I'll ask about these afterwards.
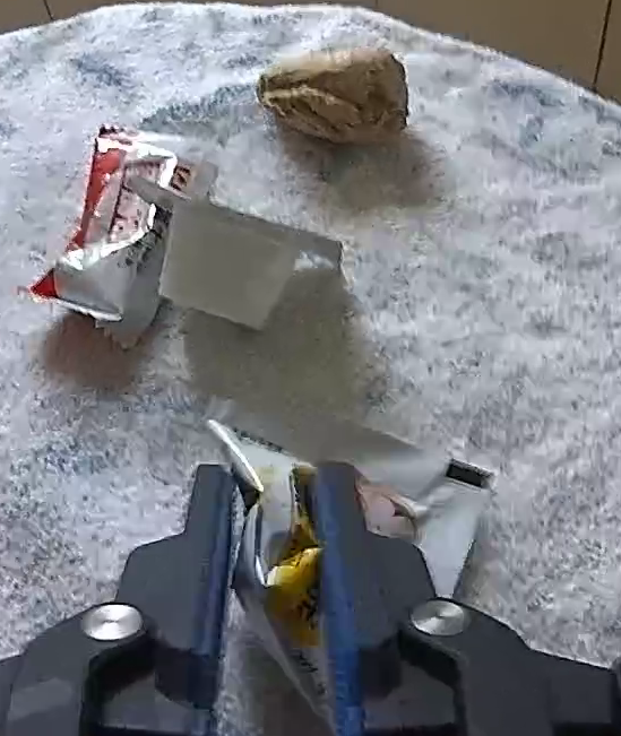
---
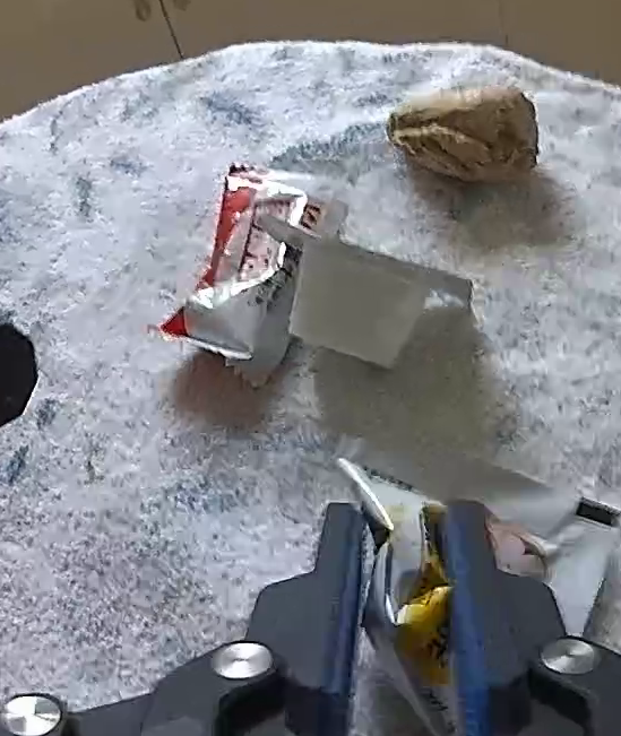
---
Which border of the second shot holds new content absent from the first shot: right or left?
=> left
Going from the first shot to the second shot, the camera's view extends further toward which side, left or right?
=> left
